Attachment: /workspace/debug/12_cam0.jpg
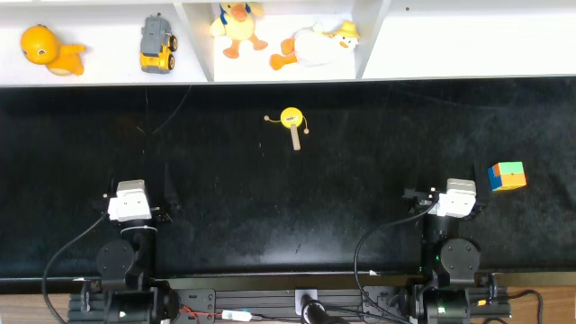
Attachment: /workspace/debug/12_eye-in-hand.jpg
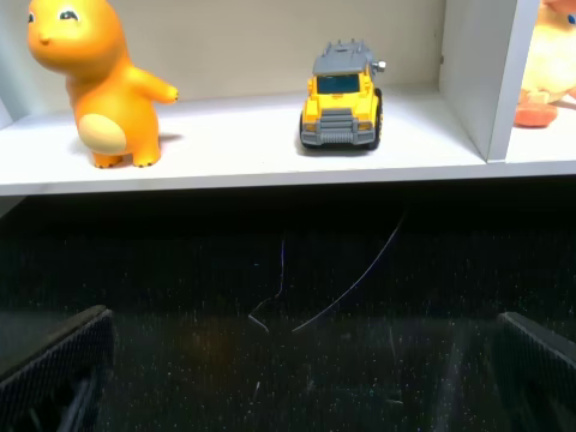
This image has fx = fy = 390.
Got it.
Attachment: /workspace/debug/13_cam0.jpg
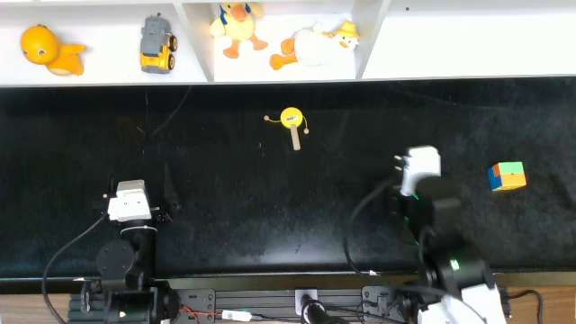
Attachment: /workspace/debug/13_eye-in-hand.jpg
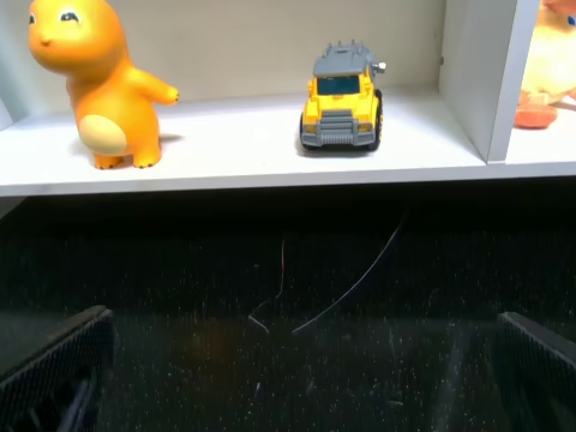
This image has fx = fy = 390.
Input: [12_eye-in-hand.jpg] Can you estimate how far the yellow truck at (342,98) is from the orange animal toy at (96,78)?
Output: 0.19 m
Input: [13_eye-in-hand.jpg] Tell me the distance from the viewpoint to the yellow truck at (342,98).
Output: 0.29 m
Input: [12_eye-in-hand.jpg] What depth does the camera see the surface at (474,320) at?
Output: 0.28 m
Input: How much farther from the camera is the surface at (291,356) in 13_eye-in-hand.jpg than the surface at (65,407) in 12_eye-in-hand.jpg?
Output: 0.19 m
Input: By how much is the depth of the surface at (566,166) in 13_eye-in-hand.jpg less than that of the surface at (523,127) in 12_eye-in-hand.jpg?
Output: 0.04 m
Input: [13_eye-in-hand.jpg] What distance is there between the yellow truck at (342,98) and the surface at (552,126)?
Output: 0.17 m
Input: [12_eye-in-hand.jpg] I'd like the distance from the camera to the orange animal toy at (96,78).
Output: 0.30 m
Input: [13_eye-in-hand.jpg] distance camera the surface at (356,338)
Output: 0.28 m
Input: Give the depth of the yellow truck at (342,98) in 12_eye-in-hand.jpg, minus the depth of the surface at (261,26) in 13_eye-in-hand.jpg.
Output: -0.13 m
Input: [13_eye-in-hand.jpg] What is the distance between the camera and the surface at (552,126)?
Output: 0.32 m
